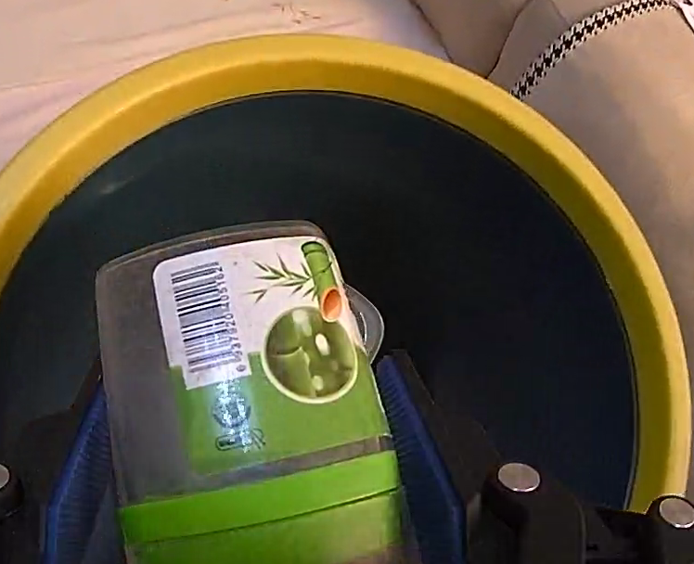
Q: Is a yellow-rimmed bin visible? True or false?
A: True.
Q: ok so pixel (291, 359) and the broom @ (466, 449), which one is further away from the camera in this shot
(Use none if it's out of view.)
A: none
